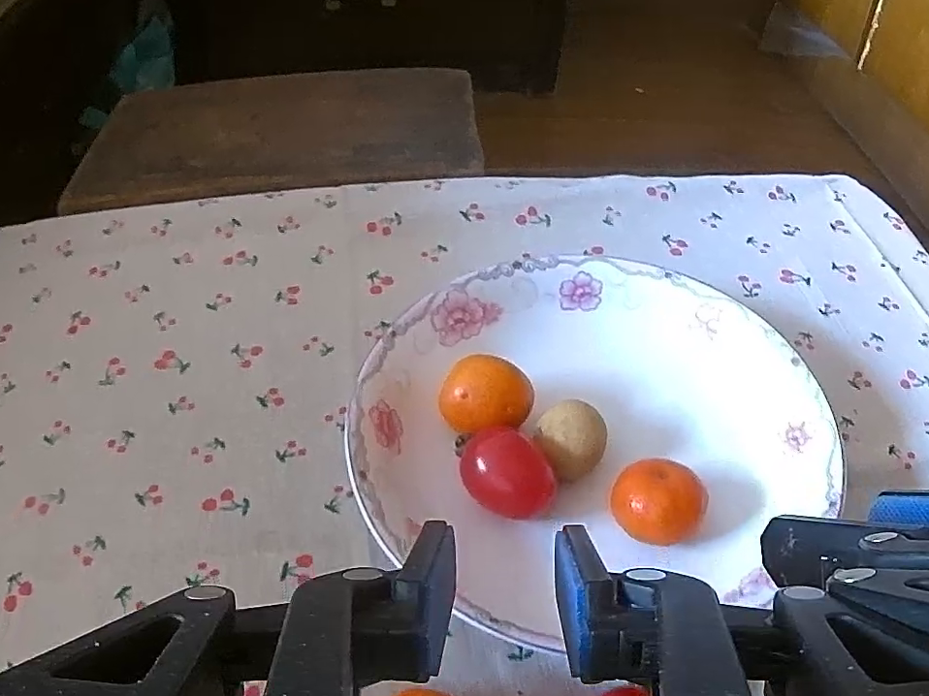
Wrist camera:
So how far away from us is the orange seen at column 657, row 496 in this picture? 0.249 metres
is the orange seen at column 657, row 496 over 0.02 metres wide yes
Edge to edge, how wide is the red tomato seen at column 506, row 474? 0.028 metres
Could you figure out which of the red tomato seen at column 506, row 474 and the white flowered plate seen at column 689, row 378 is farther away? the white flowered plate
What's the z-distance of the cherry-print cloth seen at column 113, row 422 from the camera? 0.288 metres
